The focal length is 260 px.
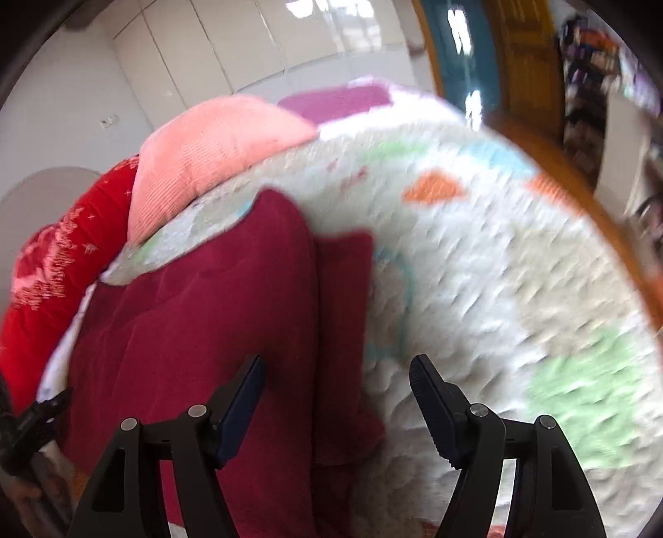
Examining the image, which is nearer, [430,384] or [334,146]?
[430,384]

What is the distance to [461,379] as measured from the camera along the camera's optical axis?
11.3cm

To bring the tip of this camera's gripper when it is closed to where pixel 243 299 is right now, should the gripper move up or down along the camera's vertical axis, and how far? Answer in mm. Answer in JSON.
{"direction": "up", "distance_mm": 33}

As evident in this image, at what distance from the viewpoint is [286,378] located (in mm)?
120

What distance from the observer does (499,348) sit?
11.3cm

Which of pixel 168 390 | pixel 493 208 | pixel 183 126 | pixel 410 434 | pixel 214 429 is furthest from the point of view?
pixel 183 126

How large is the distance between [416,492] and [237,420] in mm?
85

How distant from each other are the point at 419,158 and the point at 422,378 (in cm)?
24.4

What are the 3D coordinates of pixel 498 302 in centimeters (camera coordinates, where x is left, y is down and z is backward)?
(-9.7, 0.6, -12.8)

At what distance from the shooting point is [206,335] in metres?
0.15

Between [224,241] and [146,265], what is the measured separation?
0.23 m

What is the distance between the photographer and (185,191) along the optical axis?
38.3cm

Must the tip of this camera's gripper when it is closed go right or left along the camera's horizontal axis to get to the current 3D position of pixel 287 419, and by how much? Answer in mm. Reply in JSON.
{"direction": "left", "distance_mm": 23}

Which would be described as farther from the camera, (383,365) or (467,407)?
(383,365)

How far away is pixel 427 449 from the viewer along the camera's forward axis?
3.85 inches

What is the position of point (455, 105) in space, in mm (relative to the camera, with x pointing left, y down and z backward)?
(-1294, -1990, -1938)

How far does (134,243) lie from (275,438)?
47.3 cm

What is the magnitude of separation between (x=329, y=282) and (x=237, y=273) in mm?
69

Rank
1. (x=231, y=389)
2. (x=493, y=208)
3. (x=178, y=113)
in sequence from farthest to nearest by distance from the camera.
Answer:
(x=178, y=113), (x=493, y=208), (x=231, y=389)

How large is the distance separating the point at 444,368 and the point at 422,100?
0.64m

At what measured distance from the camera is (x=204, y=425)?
0.07 meters

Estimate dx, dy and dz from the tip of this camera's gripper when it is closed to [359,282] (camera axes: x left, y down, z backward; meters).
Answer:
(-0.015, -0.043, -0.024)

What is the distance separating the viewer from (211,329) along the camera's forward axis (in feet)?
0.49

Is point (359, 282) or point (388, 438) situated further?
point (359, 282)

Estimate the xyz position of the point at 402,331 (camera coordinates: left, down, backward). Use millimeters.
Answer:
(-40, 22, -141)

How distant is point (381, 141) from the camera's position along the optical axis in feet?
1.03

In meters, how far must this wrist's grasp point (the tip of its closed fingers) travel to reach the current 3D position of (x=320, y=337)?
0.02
